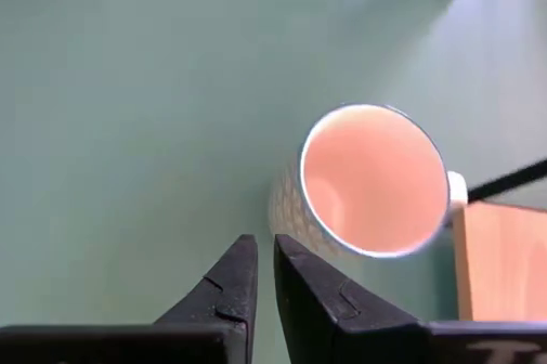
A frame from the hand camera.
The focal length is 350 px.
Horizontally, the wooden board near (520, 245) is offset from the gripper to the right.
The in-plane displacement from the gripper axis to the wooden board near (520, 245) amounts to 8 inches right and 3 inches down.
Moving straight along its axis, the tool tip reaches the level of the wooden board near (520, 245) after 5 inches.
